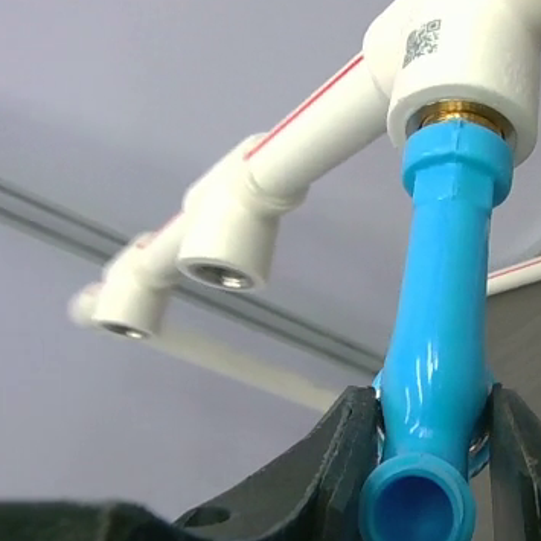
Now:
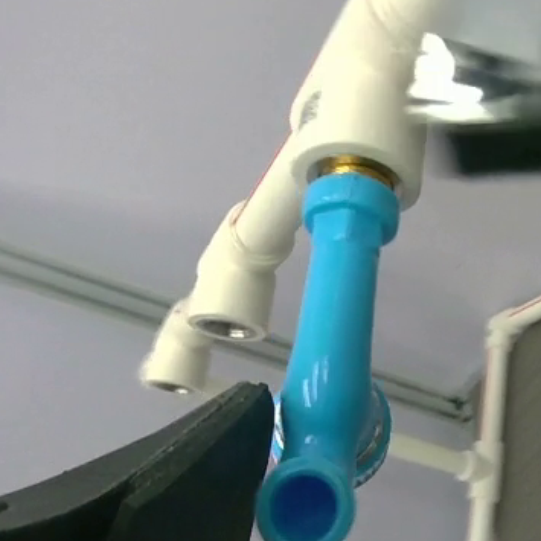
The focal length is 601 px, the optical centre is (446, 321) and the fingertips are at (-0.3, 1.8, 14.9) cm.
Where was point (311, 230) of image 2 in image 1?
[411, 187]
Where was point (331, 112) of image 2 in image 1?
[454, 48]
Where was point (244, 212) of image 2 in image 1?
[264, 147]
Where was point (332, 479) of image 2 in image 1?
[448, 482]
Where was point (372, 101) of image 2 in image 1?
[500, 41]
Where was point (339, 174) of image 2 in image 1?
[449, 123]
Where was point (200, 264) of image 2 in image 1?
[188, 197]
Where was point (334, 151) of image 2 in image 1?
[451, 95]
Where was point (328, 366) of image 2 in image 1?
[439, 349]
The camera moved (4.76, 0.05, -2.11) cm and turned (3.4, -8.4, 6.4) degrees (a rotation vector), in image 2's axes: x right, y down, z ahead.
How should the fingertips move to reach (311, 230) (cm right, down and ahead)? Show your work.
Match in image 1: (411, 187)
Lens distortion: small
Corrected for the turn = (411, 187) rotated by (-3.4, 8.4, -6.4) degrees = (486, 224)
Parallax in x = 486 − 311 = 175 px
Pixels from centre = 486 − 446 = 40 px
Depth = (focal length × move right − pixels from centre × move ahead) ÷ parallax = (601 × 4.76 − 40 × (-2.11)) ÷ 175 = (2860.76 − (-84.4)) ÷ 175 = 2945.16 ÷ 175 = 16.8 cm
Right of the camera = (x − centre x) × depth ÷ focal length = (311 − 446) × 16.8 ÷ 601 = -3.8 cm
Down from the camera = (y − centre y) × depth ÷ focal length = (230 − 321) × 16.8 ÷ 601 = -2.5 cm
Offset = (right, down, depth) − fingertips = (-3.8, -2.5, 16.8) − (-0.3, 1.8, 14.9) = (-3.5, -4.3, 1.9) cm
Between the fingers? no
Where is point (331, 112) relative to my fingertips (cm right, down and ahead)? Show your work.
Match in image 1: (454, 48)
Lens distortion: small
Corrected for the turn = (454, 48) rotated by (-3.4, 8.4, -6.4) degrees = (513, 84)
Parallax in x = 513 − 331 = 182 px
Pixels from centre = 513 − 446 = 67 px
Depth = (focal length × move right − pixels from centre × move ahead) ÷ parallax = (601 × 4.76 − 67 × (-2.11)) ÷ 182 = (2860.76 − (-141.37)) ÷ 182 = 3002.13 ÷ 182 = 16.5 cm
Right of the camera = (x − centre x) × depth ÷ focal length = (331 − 446) × 16.5 ÷ 601 = -3.2 cm
Down from the camera = (y − centre y) × depth ÷ focal length = (112 − 321) × 16.5 ÷ 601 = -5.7 cm
Offset = (right, down, depth) − fingertips = (-3.2, -5.7, 16.5) − (-0.3, 1.8, 14.9) = (-2.9, -7.5, 1.6) cm
Between the fingers? no
